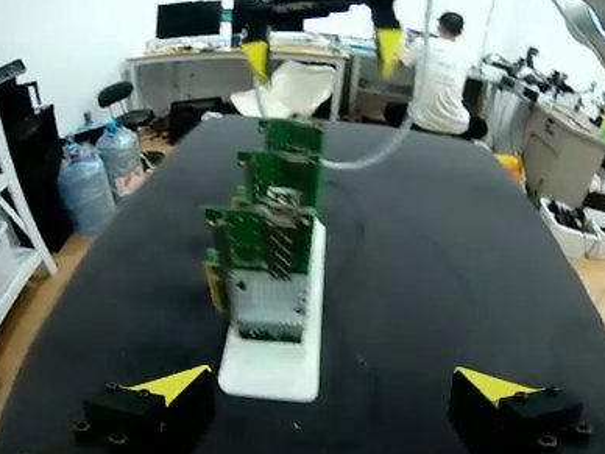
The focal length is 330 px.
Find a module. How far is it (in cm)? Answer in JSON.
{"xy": [262, 233], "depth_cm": 18.3}
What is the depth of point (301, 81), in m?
1.860
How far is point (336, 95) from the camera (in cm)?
211.4
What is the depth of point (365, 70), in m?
2.445
